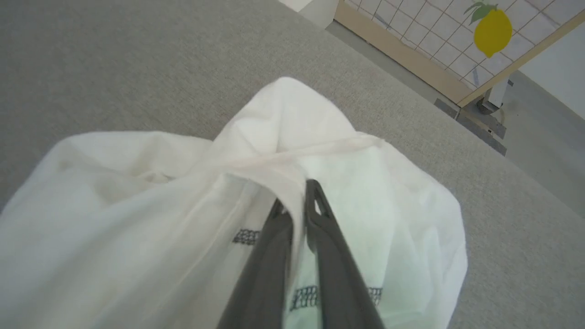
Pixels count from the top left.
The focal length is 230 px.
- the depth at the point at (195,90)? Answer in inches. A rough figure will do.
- About 6 in.
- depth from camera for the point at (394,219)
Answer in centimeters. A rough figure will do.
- About 13 cm.
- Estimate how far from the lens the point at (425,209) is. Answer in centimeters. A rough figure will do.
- About 14 cm.
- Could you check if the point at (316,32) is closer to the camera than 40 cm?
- Yes.
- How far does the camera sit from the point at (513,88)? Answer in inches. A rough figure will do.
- About 28 in.
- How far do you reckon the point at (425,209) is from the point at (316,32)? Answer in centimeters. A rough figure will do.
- About 17 cm.
